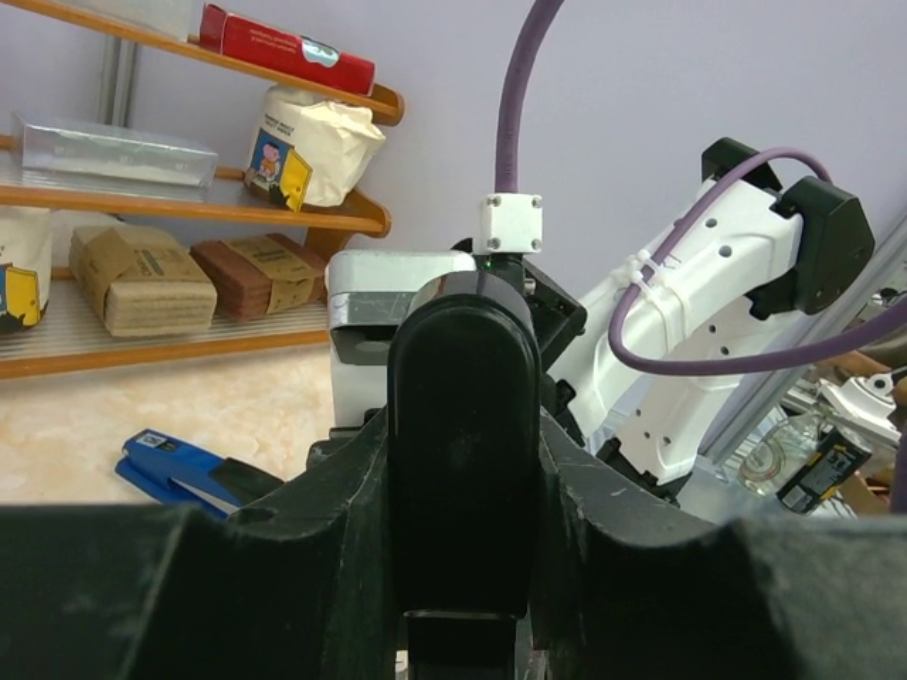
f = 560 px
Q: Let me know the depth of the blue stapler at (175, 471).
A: It's about 43.8 cm away.
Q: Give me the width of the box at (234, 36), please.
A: Best guess: 4.0 cm.
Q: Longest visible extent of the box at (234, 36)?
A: My estimate is 19.2 cm.
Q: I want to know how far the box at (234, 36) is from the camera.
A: Somewhere near 52.8 cm.
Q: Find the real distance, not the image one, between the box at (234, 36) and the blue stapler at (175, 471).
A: Roughly 40.8 cm in a straight line.
